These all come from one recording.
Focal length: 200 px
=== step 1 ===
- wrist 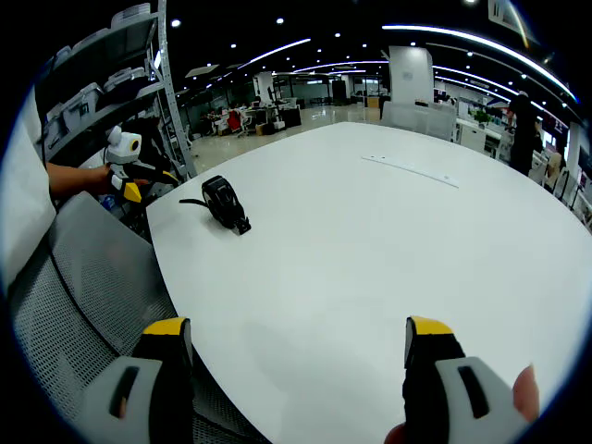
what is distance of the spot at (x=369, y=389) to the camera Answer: approximately 124 mm
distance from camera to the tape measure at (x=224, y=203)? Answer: approximately 317 mm
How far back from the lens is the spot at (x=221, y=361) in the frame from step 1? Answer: approximately 160 mm
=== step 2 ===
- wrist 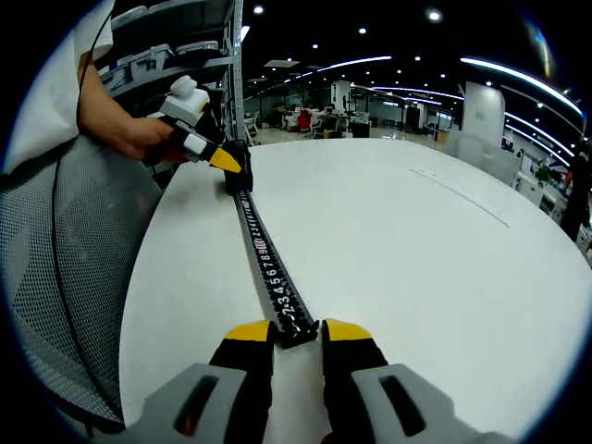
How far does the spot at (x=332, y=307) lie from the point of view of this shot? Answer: approximately 140 mm
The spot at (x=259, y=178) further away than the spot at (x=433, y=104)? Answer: no
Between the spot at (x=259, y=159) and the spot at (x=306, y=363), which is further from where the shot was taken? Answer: the spot at (x=259, y=159)
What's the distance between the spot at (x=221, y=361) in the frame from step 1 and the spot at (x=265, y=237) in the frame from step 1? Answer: approximately 198 mm
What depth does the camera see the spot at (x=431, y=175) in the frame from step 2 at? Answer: approximately 417 mm
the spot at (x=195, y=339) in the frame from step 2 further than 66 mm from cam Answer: yes
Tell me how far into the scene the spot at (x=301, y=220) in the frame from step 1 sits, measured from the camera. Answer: approximately 333 mm
